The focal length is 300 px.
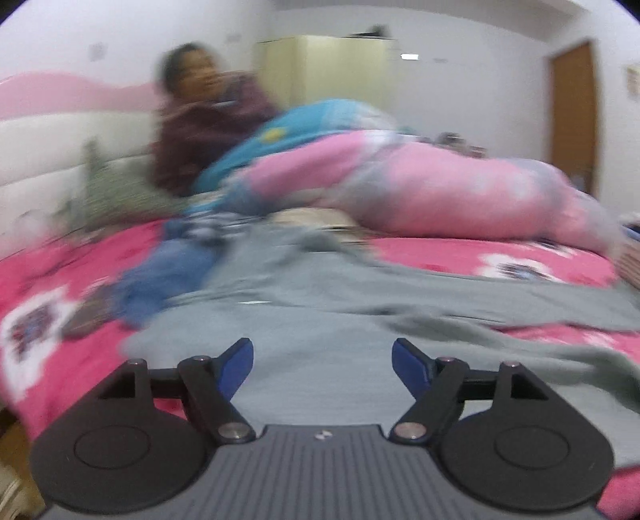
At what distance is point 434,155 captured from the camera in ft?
2.46

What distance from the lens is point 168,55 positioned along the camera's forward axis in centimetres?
64.2

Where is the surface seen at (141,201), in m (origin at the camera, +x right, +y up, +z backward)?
(-0.510, 0.200, -0.714)

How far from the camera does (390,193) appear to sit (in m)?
0.69

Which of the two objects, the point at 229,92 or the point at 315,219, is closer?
the point at 315,219

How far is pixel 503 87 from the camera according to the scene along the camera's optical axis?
1.96 metres

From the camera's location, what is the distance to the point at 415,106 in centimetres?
223.2

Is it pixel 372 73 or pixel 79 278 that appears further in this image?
pixel 372 73

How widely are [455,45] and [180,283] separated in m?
2.94

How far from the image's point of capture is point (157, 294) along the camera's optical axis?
14.08 inches

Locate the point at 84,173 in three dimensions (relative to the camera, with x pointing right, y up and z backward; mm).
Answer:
(-665, 277, -602)

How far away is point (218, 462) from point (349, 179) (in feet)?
2.32

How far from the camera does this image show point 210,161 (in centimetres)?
85.9

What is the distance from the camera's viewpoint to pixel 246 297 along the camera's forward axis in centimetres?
38.0

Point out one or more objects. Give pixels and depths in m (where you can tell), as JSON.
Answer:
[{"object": "pale green wardrobe", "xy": [324, 68], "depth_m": 1.902}, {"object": "person", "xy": [200, 132], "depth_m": 0.788}, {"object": "brown door", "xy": [572, 112]}, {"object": "big pink quilt", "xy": [460, 192], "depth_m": 0.697}]

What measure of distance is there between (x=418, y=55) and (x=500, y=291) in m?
2.58

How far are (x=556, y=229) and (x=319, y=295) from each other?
89.9 centimetres

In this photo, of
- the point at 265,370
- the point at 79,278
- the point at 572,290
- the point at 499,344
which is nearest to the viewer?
the point at 265,370
